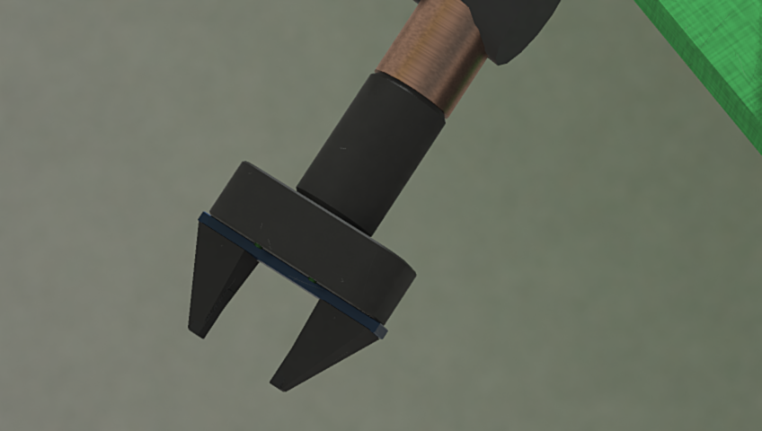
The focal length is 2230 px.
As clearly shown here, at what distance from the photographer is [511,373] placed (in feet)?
6.99

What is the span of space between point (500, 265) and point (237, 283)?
3.390 ft

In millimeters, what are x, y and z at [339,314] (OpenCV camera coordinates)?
(-21, 50, 1118)

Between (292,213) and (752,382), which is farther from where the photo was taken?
(752,382)

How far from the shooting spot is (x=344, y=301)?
1.12 meters

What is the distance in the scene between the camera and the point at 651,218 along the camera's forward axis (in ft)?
7.17

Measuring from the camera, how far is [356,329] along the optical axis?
1.11 meters

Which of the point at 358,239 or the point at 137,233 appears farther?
the point at 137,233

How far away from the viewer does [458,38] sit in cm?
113.3

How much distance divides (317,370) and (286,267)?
0.180ft

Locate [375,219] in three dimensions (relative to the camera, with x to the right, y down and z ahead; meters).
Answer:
(-0.003, 0.002, 1.135)

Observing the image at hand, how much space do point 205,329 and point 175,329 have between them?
1.01 m

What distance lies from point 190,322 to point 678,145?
1146mm

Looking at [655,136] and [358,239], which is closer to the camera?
[358,239]

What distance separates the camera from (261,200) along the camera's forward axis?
1.13 metres

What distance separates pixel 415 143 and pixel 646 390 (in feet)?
3.40

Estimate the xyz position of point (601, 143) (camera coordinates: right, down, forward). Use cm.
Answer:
(21.9, -7.2, 221.4)

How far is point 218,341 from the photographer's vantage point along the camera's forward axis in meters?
2.14

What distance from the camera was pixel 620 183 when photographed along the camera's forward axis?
2199 mm

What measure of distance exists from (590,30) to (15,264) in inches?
24.42

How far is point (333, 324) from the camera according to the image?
1.12 metres
